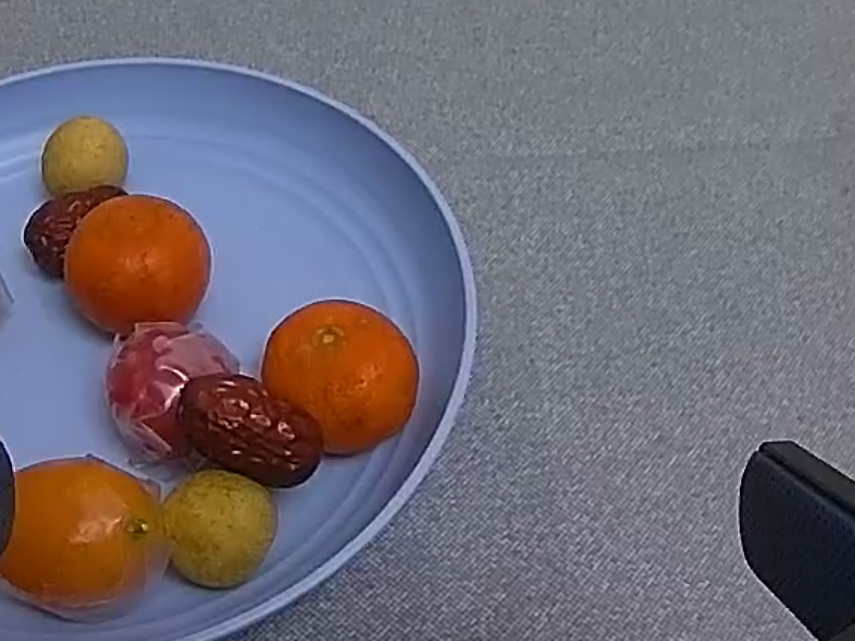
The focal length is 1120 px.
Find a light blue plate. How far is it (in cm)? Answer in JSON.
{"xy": [309, 201], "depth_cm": 32.5}
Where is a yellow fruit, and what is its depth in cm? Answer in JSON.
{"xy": [217, 520], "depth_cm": 22.9}
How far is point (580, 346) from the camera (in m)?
0.294
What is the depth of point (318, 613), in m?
0.238
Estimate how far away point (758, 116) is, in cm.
36.3
